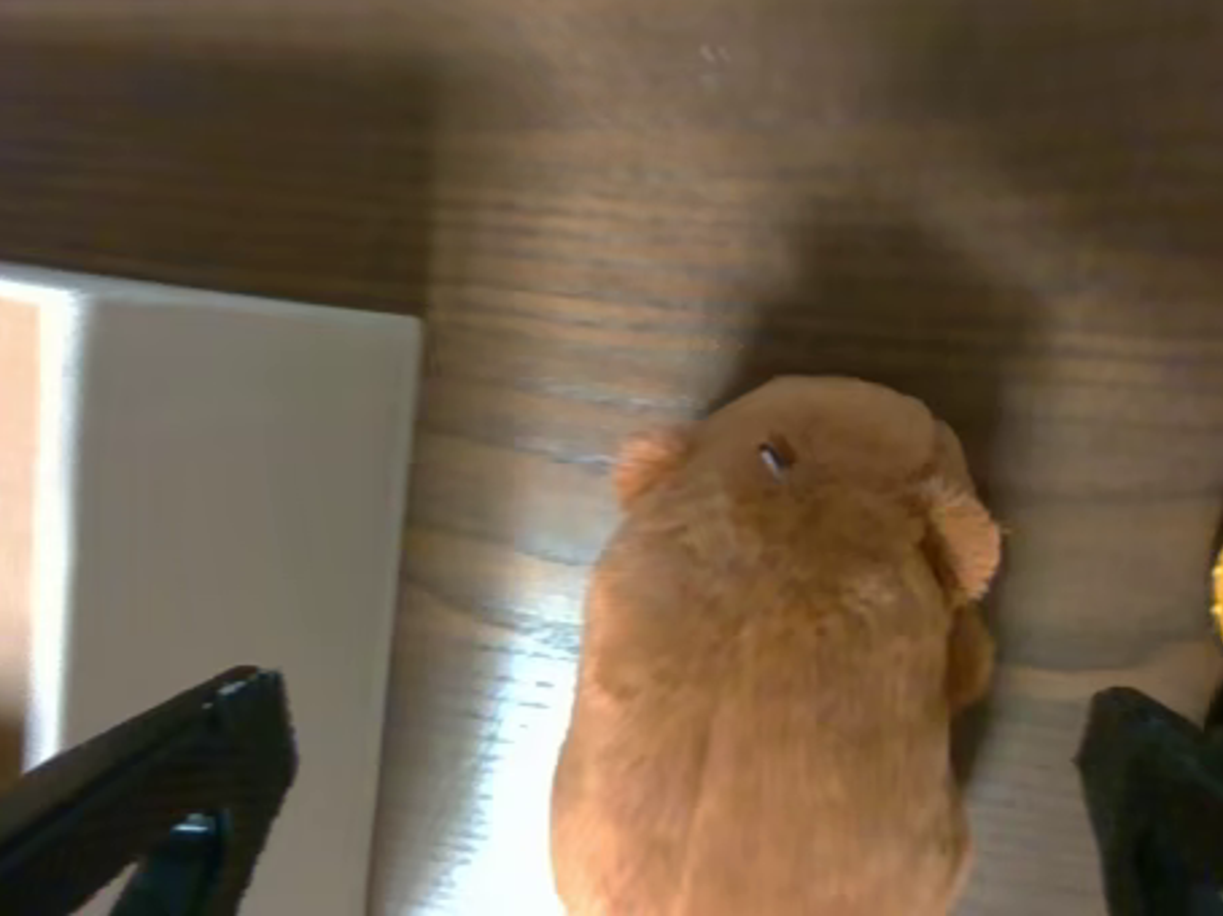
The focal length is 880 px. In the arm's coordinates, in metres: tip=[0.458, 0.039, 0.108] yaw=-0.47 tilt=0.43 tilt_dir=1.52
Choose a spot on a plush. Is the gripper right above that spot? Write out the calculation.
Plush: at (785, 658)
Where the gripper would land: (729, 640)
Error right in the image ≈ 0.009 m
Error up in the image ≈ -0.004 m
Image right, in the arm's axes = (cos(yaw), sin(yaw)) = (cos(-0.47), sin(-0.47)) = (0.892, -0.453)
Image up, in the arm's axes = (-sin(yaw), cos(yaw)) = (0.453, 0.892)
Move = error right × image right + error up × image up = 0.009 × (0.892, -0.453) + (-0.004) × (0.453, 0.892) = (0.006, -0.008) m
Target = tip + move = (0.458, 0.039) + (0.006, -0.008) = (0.464, 0.031) m
Distance to move = √(0.006² + (-0.008)²) = 0.010 m
Lined up (within 0.02 m)? 0.010 < 0.02, so yes
